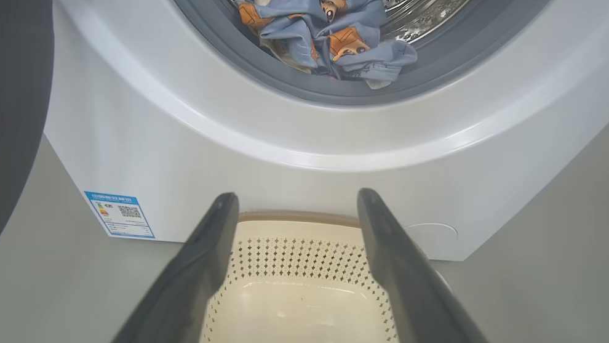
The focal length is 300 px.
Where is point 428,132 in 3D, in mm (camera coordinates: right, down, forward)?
(131, -40, 311)

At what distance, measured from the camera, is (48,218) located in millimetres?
464

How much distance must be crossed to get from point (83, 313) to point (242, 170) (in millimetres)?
290

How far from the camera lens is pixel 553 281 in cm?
49.9

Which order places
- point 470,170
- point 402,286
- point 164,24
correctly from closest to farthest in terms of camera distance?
point 402,286 < point 164,24 < point 470,170

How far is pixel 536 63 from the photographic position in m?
0.253

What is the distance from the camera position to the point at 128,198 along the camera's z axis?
36.7 centimetres

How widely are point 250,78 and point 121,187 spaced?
0.213 meters

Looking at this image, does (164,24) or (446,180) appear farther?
(446,180)

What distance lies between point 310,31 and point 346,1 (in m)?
0.066

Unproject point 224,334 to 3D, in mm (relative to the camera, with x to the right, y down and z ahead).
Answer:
(-104, 212, 404)

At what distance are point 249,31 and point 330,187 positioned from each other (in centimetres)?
19.2

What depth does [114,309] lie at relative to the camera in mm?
398

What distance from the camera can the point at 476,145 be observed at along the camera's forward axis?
304 mm

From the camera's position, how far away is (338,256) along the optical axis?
43.0cm

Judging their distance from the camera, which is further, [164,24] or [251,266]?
[251,266]

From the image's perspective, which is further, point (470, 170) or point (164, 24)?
point (470, 170)

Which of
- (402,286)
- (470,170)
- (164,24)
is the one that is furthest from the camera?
(470,170)

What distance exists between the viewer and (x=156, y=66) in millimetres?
254

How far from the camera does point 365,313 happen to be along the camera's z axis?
0.449 metres

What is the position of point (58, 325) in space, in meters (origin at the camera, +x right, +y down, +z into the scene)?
(-0.308, 0.193, 0.376)

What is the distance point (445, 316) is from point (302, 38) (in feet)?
0.737

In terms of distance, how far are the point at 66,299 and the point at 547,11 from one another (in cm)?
61.8
